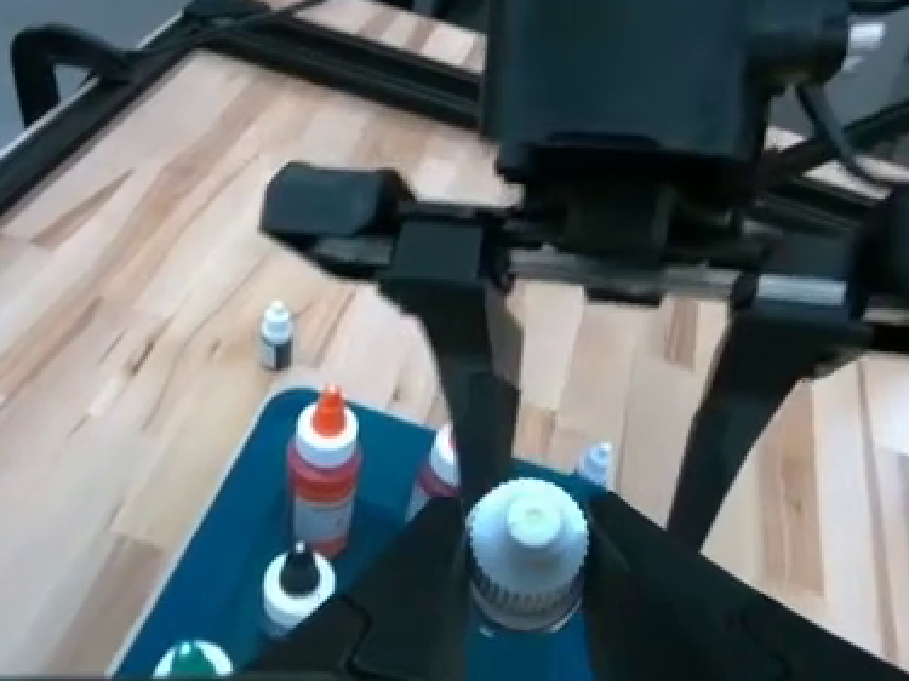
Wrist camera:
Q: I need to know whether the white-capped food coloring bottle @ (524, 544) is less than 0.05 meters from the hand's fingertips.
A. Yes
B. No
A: A.
